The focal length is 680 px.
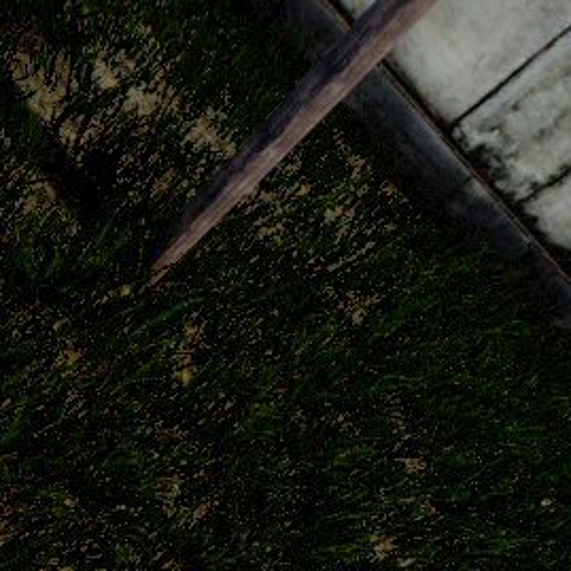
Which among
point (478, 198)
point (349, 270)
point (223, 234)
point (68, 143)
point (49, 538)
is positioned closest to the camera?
point (49, 538)

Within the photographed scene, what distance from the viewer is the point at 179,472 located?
12.5 feet

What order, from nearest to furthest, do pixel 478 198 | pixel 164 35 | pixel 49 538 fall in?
pixel 49 538 < pixel 164 35 < pixel 478 198

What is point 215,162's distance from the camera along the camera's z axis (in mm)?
5742

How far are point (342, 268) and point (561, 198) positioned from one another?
333cm

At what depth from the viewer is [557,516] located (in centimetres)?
656

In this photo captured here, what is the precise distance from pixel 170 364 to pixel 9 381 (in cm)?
99

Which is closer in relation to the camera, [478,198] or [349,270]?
[349,270]

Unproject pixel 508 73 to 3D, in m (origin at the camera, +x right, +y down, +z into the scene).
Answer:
(2.32, -2.16, 7.56)

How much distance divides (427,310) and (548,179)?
2412 millimetres

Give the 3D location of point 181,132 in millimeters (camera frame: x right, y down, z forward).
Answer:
(-838, -1172, 5584)

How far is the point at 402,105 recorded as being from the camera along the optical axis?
8.01 m

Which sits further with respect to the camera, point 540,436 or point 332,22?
point 332,22

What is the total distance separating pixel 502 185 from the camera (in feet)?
26.8

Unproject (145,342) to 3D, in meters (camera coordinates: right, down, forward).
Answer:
(-0.85, 0.37, 4.06)

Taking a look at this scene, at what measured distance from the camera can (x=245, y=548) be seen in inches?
149

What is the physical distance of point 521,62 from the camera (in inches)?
294

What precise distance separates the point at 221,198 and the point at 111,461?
168 centimetres

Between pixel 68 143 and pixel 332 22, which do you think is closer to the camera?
pixel 68 143

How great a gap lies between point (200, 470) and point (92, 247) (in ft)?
4.89

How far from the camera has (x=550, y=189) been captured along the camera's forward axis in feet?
26.4

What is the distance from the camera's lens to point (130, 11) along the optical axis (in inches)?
250

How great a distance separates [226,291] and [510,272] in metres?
4.94
